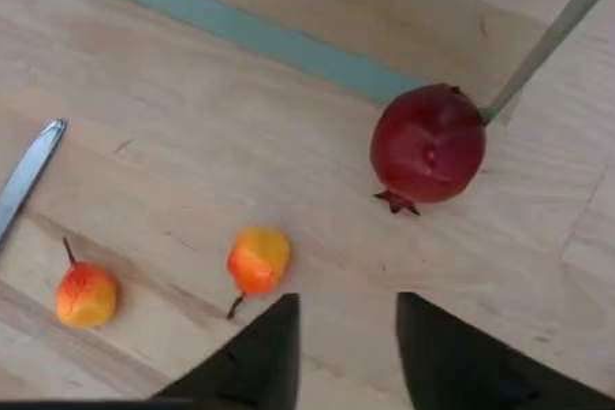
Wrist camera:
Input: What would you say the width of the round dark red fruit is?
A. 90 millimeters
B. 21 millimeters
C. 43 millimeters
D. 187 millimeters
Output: C
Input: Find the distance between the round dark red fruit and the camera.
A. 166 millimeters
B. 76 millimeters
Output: A
